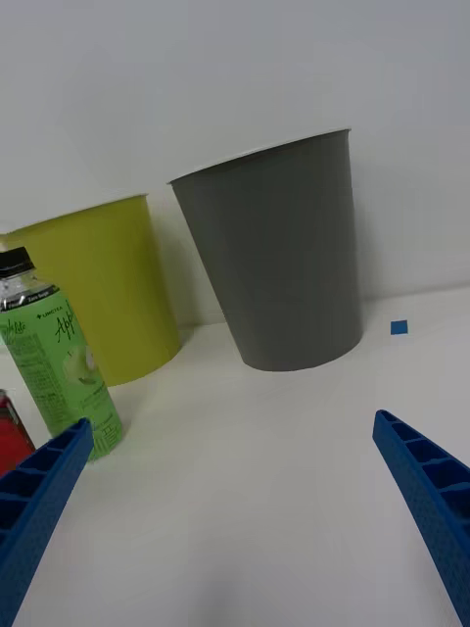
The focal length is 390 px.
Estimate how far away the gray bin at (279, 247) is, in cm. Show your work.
Actual size ≈ 22.7 cm
Opposite edges: (257, 152), (327, 361)
Size in the image = √((327 − 257)² + (361 − 152)²) = 220 px
Distance from the camera = focal length × actual size / size in the image = 390 × 22.7 / 220 = 40.2 cm
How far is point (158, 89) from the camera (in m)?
0.531
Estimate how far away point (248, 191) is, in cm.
34.8
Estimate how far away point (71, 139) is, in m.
0.597
